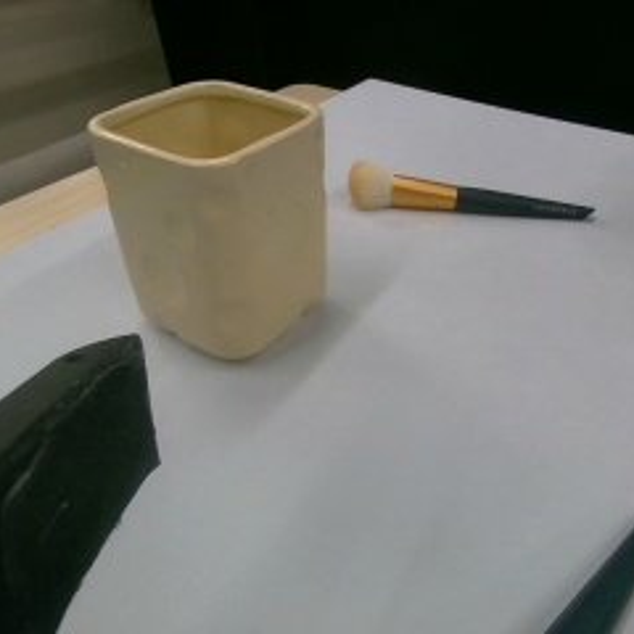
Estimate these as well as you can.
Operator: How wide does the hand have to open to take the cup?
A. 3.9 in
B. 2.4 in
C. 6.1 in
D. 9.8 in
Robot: A.
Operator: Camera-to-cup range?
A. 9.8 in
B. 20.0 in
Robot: A.
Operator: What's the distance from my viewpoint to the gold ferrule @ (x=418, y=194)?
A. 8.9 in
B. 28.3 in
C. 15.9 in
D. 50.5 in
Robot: C.
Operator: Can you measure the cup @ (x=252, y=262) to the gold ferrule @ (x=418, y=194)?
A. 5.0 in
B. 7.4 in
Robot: B.
